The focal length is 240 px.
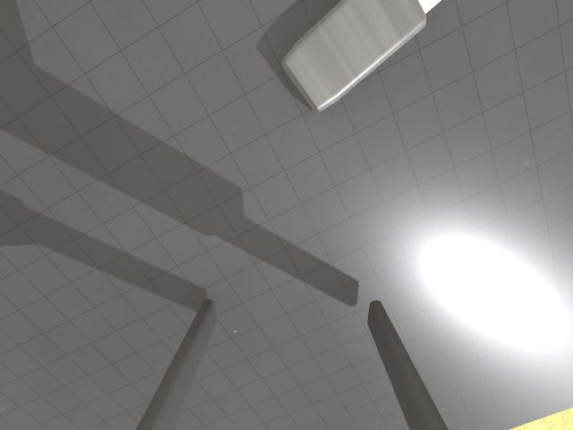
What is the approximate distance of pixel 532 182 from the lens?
0.288 feet

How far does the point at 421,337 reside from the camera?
0.108m

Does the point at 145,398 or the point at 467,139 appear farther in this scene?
the point at 145,398

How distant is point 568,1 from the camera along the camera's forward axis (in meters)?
0.071

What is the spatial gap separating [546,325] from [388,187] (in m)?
0.101

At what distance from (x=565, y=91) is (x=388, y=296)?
0.090m

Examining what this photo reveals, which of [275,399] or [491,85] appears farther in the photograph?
[275,399]

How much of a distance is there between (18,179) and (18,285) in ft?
0.141

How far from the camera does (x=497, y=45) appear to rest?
7.4cm

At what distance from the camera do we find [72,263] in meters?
0.092

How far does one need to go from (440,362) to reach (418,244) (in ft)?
0.209

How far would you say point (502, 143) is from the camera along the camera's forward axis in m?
0.083

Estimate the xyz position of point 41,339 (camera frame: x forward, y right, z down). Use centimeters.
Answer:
(10.2, -10.3, 5.2)

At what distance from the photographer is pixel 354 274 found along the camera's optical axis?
9.7 cm

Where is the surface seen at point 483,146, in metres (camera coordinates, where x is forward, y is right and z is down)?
(0.083, 0.068, -0.023)

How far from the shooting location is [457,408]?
0.123 meters

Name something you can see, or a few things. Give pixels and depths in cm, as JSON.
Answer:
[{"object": "plug", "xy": [351, 46], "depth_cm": 6.5}]

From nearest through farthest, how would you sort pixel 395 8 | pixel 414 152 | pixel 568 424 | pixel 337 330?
1. pixel 395 8
2. pixel 414 152
3. pixel 337 330
4. pixel 568 424
